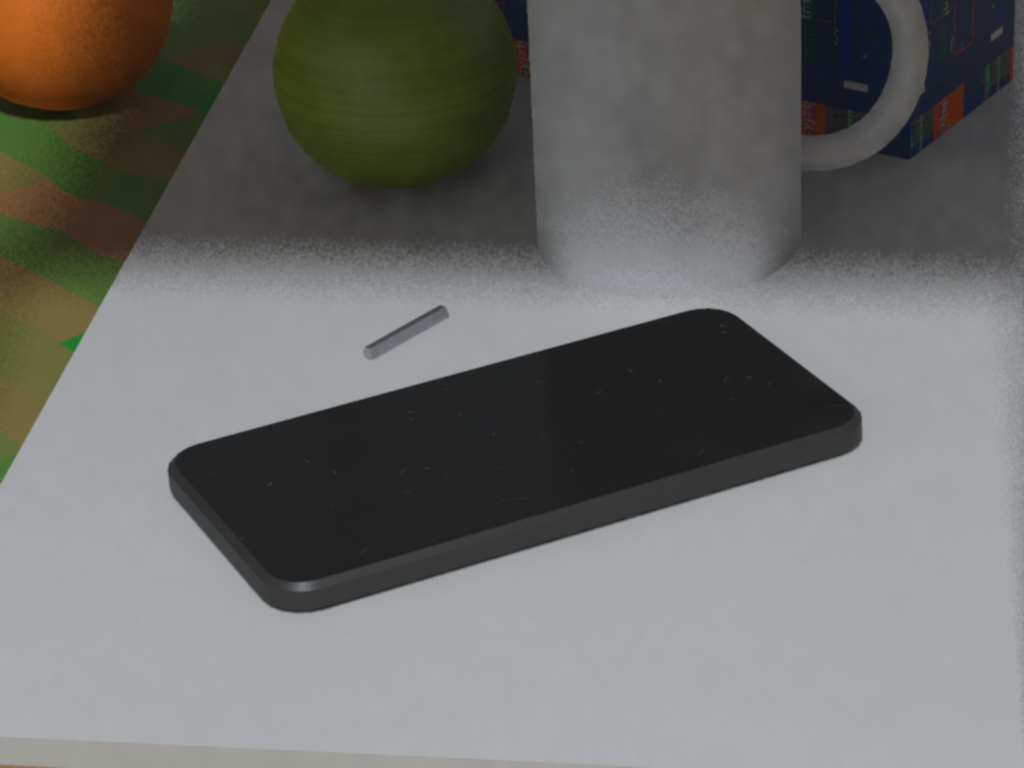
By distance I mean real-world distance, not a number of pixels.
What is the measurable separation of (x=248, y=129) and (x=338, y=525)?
0.258 meters

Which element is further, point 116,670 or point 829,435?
point 829,435

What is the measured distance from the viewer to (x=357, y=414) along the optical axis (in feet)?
2.720

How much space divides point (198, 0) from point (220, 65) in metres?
0.060

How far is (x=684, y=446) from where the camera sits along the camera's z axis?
31.78 inches

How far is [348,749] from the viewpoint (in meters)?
0.713

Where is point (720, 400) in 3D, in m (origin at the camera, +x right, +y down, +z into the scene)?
(0.052, 0.004, 0.827)

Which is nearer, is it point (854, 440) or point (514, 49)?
point (854, 440)

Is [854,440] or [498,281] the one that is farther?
[498,281]

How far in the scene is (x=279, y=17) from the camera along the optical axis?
109.1cm

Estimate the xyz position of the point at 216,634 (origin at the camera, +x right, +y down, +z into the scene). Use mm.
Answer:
(-67, 57, 756)

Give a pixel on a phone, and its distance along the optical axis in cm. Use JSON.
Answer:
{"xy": [507, 457], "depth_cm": 80.6}

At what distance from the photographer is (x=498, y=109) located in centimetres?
94.8

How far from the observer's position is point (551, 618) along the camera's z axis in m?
0.756

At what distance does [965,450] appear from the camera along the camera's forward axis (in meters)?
0.816

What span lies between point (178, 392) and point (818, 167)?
0.632 feet

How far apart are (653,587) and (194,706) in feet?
0.365

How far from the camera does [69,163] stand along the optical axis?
1012mm
